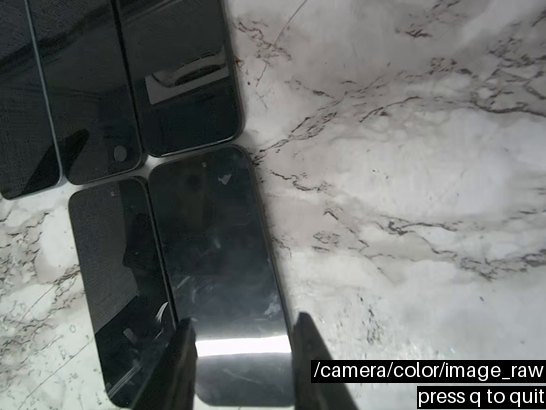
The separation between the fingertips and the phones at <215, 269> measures 10 centimetres.
